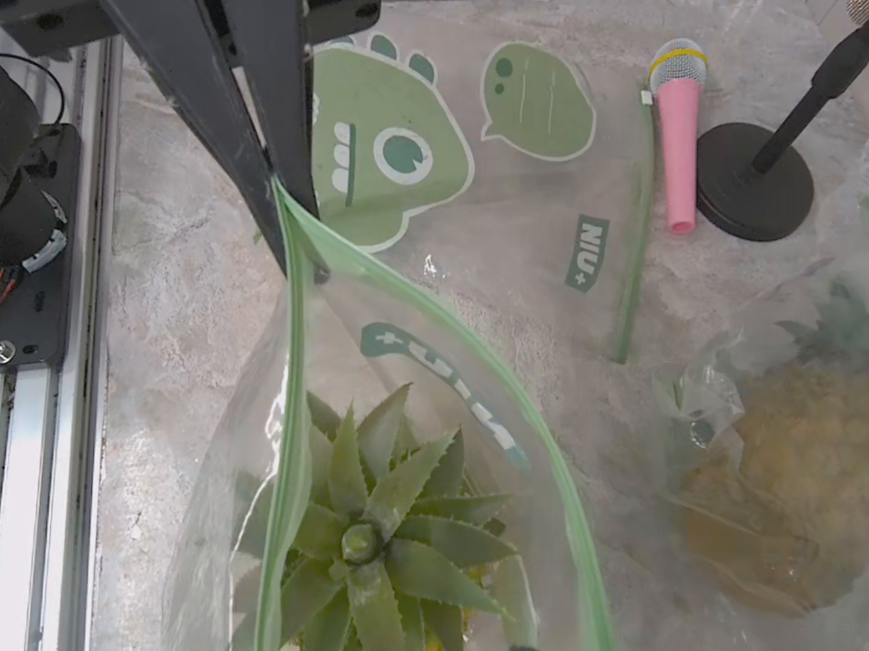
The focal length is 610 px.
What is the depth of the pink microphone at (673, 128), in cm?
56.1
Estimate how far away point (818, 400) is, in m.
0.378
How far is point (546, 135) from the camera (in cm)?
50.7
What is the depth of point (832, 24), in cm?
66.2
